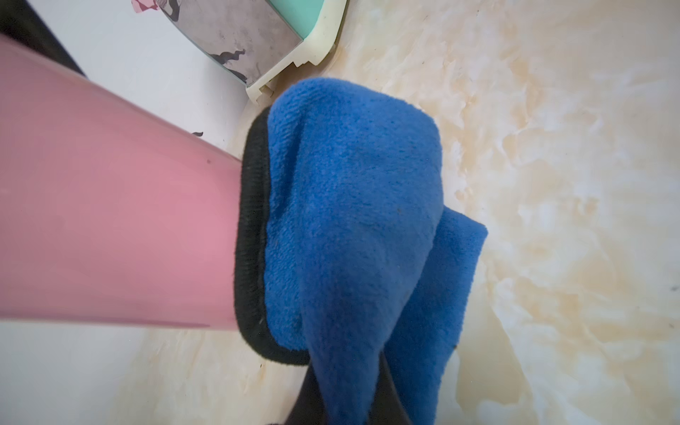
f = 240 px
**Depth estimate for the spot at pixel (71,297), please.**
7.2 centimetres

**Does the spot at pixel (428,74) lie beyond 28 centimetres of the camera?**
no

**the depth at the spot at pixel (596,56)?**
12.1 centimetres

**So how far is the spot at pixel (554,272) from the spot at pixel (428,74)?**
15.2 centimetres

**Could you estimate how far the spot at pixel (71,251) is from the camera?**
6.7 centimetres

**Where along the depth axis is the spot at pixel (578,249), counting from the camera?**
10.0 centimetres

